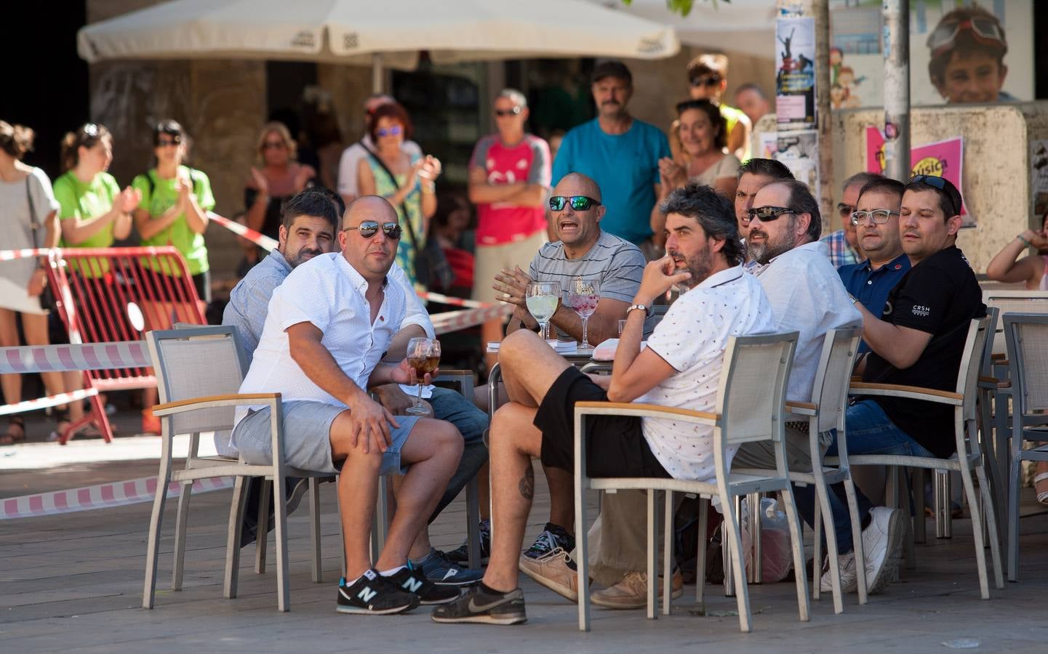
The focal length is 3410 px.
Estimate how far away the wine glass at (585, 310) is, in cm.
1297.7
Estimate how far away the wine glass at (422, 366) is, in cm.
1175.8
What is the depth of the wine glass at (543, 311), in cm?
1256.2
